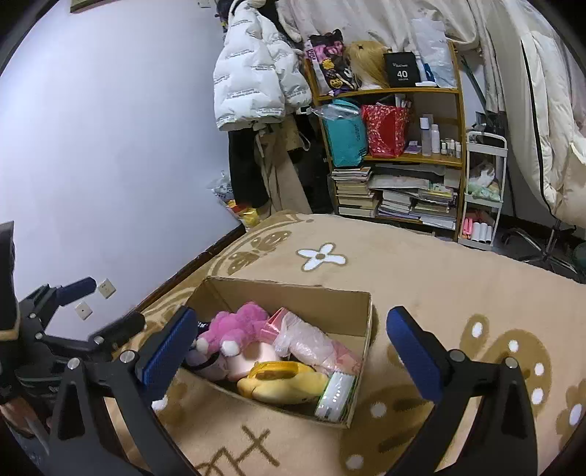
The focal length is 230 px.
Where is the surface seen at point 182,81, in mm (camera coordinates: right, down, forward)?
(-622, -916, 928)

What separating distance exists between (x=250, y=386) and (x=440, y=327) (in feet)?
0.926

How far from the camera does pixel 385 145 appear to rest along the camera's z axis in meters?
0.907

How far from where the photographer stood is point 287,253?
1.691 ft

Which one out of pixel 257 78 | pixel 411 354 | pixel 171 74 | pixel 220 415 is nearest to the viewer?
pixel 411 354

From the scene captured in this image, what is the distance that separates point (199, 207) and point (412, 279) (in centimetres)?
119.6

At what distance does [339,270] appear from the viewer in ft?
1.414

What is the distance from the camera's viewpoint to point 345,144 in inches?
37.98

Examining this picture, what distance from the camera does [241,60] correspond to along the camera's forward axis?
2.283 feet

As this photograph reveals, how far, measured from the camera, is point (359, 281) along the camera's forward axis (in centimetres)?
39.7

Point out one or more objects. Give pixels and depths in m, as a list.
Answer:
- cluttered wooden bookshelf (398,157): 0.902 m
- pink plush toy (238,325): 0.254 m
- yellow plush (289,383): 0.213 m
- carpet (439,278): 0.348 m
- green-white tissue pack (337,397): 0.180 m
- open cardboard box (362,311): 0.256 m

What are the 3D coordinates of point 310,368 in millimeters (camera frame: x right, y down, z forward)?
(22, 146, 235)

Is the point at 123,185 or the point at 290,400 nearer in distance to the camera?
the point at 290,400

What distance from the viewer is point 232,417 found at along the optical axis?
0.241 meters

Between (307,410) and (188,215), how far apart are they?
1.218m

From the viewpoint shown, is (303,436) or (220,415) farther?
(220,415)

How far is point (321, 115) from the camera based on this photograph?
92.4cm

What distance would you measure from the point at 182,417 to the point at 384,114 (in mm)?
1162
